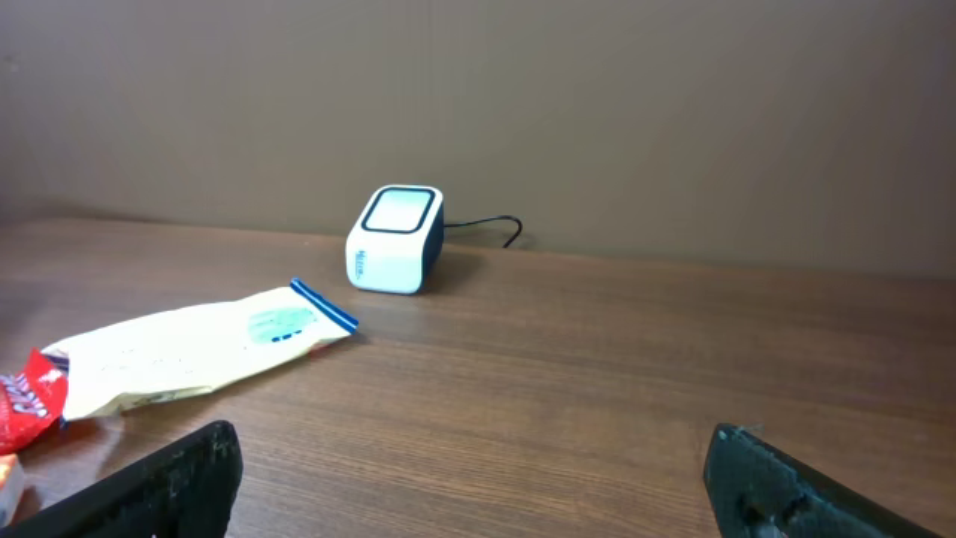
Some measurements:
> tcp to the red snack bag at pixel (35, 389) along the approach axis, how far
roughly 8.5 inches
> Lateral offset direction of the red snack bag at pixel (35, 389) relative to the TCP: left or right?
left
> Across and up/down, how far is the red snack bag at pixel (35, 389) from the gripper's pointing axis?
left by 13.1 inches, down by 6.4 inches
